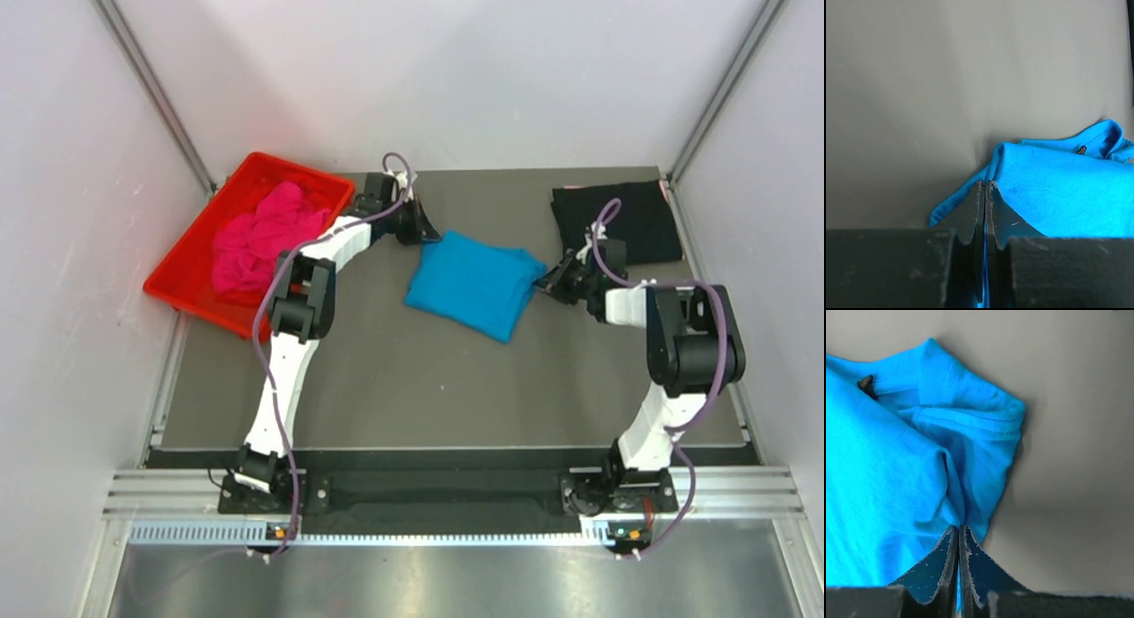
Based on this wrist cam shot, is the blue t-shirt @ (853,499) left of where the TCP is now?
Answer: yes
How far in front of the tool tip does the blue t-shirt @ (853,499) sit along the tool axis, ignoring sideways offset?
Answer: approx. 49 mm
